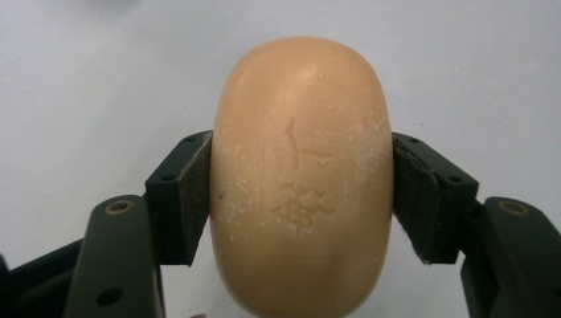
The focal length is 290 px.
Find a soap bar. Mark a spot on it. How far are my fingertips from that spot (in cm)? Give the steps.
Where the fingertips would meet: at (293, 146), depth ≈ 10.8 cm
Soap bar: at (302, 168), depth ≈ 7.5 cm
Ahead = object depth - fingertip depth = 7.5 - 10.8 = -3.3 cm
Right of the fingertips ≈ 0.1 cm
Down from the fingertips ≈ 0.7 cm
Distance = sqrt(ahead^2 + right^2 + down^2) = sqrt((-3.3)^2 + 0.1^2 + 0.7^2) = 3.4 cm
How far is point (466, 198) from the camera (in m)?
0.07
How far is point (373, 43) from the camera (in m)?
0.18
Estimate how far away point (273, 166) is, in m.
0.07
